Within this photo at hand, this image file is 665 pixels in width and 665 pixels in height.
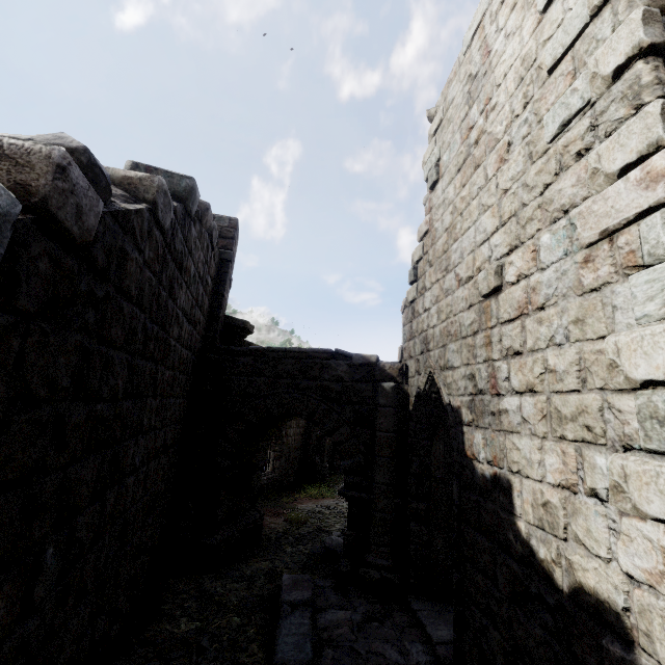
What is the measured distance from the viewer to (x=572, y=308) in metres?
2.96

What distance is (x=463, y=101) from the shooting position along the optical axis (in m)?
5.70

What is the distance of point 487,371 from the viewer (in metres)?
4.20

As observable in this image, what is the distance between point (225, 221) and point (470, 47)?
6.65m

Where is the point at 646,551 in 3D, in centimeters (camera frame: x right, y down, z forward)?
(204, 142, 216)

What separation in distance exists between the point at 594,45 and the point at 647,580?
4254mm

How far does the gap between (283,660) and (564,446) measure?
4372 millimetres

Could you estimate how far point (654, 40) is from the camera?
2.46m

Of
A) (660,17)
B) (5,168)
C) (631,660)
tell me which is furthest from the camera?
(660,17)

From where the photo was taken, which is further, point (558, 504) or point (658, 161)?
point (558, 504)

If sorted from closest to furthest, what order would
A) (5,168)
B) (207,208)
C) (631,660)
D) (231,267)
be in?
(5,168) < (631,660) < (207,208) < (231,267)

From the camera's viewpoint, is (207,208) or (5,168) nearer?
(5,168)

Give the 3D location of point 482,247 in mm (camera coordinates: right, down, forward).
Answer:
(2081, -1174, 4609)

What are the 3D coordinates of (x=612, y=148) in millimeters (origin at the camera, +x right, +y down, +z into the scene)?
(2207, -1454, 2621)

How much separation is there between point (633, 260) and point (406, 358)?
5233mm

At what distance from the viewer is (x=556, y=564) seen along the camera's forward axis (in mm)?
2865

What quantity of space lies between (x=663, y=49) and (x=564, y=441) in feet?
10.3

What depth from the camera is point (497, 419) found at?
3908mm

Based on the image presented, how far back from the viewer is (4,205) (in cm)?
144

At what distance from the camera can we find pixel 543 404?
3.18m

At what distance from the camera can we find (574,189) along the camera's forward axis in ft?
10.0

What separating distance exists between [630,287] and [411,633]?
18.5 feet

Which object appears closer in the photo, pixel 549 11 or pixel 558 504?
pixel 558 504
